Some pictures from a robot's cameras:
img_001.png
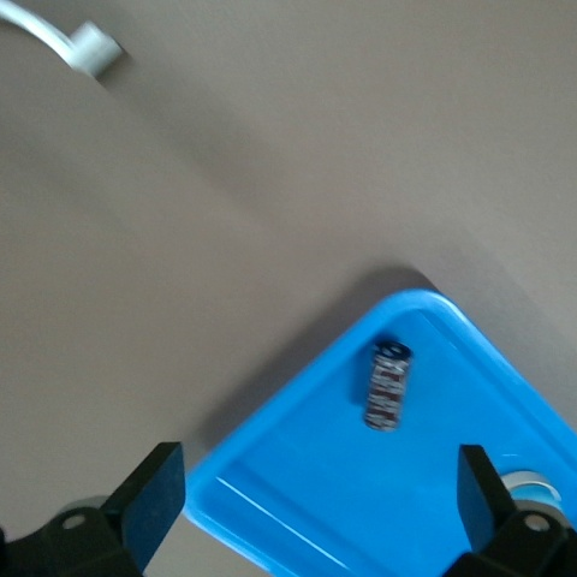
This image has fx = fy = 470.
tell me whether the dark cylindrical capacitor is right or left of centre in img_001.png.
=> right
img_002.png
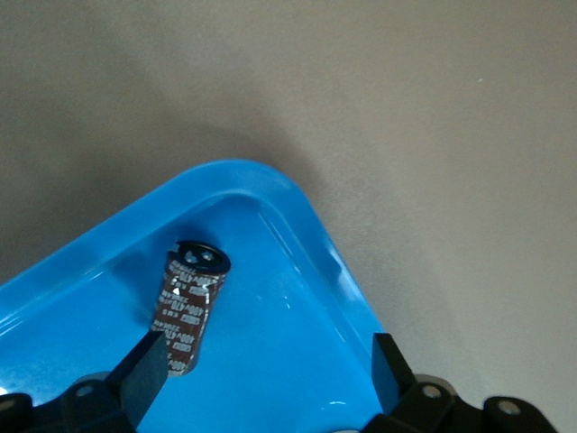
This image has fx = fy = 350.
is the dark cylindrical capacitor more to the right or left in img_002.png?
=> left
